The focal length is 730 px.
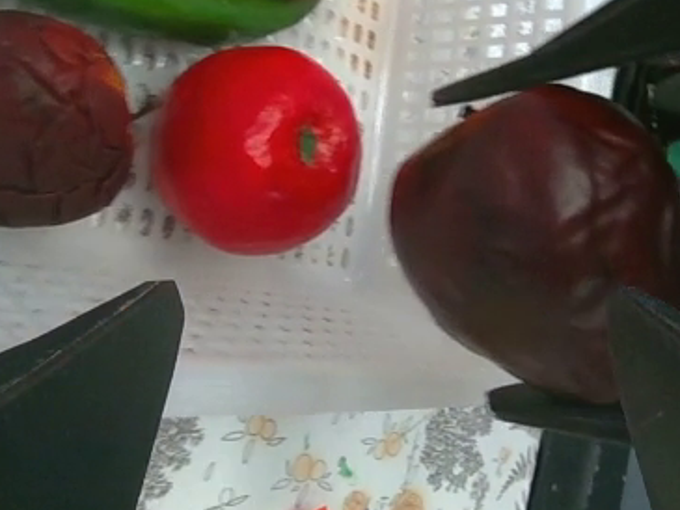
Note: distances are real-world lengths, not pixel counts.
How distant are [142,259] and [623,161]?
19.1 cm

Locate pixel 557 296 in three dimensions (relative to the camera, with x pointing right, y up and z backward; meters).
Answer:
(0.050, -0.010, -0.165)

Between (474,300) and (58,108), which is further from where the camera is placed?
(58,108)

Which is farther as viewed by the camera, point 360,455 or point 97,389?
point 360,455

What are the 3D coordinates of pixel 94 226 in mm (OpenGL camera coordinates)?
(-90, 11, -277)

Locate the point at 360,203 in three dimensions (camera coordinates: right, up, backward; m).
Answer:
(0.011, 0.026, -0.365)

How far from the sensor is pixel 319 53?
0.342m

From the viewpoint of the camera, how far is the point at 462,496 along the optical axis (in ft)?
1.410

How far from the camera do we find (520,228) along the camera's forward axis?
0.541 feet

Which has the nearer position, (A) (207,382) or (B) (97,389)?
(B) (97,389)

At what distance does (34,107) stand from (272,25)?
126 mm

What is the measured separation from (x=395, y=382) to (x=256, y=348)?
0.048m

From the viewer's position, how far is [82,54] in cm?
20.4

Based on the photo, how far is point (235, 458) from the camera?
324 mm

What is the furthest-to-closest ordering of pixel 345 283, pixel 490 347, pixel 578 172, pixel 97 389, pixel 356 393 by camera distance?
pixel 345 283 > pixel 356 393 > pixel 490 347 > pixel 578 172 > pixel 97 389

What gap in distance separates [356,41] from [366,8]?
0.018 m

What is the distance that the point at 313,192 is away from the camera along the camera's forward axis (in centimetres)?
25.8

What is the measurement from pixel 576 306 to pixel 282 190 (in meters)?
0.118

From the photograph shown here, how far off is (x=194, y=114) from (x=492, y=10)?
17.3 cm

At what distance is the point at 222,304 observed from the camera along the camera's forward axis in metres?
0.303

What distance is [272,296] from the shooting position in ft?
1.075

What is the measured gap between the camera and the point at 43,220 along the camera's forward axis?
8.51 inches

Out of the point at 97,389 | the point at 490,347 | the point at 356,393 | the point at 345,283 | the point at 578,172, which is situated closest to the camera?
the point at 97,389
